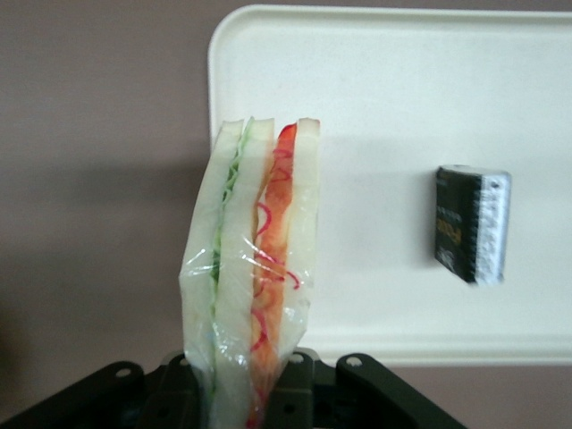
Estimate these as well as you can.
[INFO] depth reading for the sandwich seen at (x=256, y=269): 114 millimetres.
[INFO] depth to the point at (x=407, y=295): 290 millimetres.
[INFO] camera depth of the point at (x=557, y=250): 285 millimetres.
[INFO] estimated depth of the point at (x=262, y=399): 93 millimetres.
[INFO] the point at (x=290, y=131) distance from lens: 148 millimetres.
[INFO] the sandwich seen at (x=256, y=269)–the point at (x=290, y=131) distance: 64 millimetres.
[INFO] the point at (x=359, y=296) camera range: 289 millimetres.
